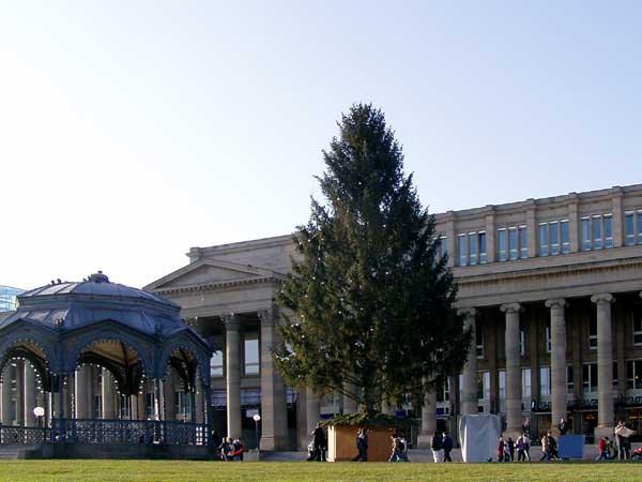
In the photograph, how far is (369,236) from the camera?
58.7m

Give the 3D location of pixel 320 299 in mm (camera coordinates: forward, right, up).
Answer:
(59281, -23, -2555)

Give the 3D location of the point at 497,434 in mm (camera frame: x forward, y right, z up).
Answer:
(60000, 7805, -8565)

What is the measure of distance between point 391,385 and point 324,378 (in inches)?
121

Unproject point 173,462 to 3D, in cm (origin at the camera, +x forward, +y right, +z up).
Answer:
(4772, -519, -779)

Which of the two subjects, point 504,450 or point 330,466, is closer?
point 330,466

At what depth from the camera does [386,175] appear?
199 feet

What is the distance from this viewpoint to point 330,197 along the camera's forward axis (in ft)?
200

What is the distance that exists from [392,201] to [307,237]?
4203mm

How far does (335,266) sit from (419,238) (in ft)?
14.0

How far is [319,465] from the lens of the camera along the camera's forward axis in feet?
153

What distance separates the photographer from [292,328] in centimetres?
6162

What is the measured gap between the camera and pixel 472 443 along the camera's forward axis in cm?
5897

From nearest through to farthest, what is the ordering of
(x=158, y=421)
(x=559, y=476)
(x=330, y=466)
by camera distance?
(x=559, y=476), (x=330, y=466), (x=158, y=421)

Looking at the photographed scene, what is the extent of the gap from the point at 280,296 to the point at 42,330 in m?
12.4

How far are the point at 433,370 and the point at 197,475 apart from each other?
89.5ft

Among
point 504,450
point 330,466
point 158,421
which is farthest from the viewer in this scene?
point 504,450

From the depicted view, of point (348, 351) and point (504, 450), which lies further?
point (504, 450)

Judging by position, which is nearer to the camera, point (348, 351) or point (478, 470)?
point (478, 470)

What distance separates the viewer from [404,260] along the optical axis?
196ft

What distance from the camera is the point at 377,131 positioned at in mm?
61781

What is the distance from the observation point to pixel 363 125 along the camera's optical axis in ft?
202

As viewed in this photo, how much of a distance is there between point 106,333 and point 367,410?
470 inches
